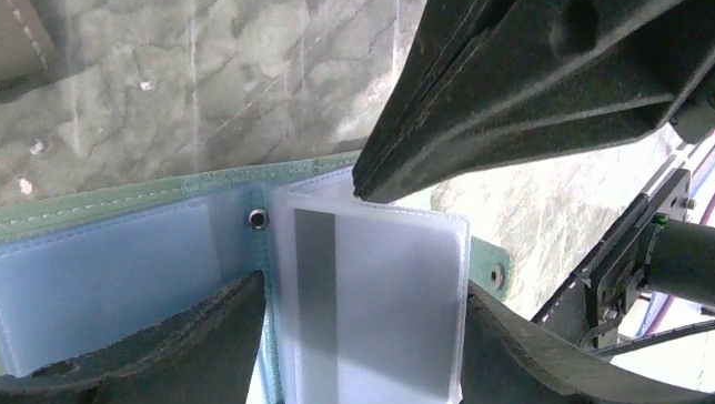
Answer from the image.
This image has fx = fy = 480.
From where this photo was taken, how far away is the surface at [400, 268] (mm)? Leave out the unit. 127
From where this photo was taken, how far away is the pale whitish card located at [383, 324] (mm)? Leave out the unit. 134
From where this photo was taken, how far away is the surface at [597, 79] (mm)? Leave out the unit. 104
From where this photo was taken, how far away is the surface at [6, 123] (mm)? Leave out the unit. 107
From where this photo was taken, how far away is the surface at [389, 364] (mm)? Leave out the unit. 137
From where this photo was taken, how far away is the surface at [499, 198] (mm)? Leave out the unit. 243
What distance separates the surface at [314, 172] from the camera (mm)? Leave out the unit. 162
Guess how far the surface at [188, 260] is from the lens. (Unit: mm) Leave out the unit. 135
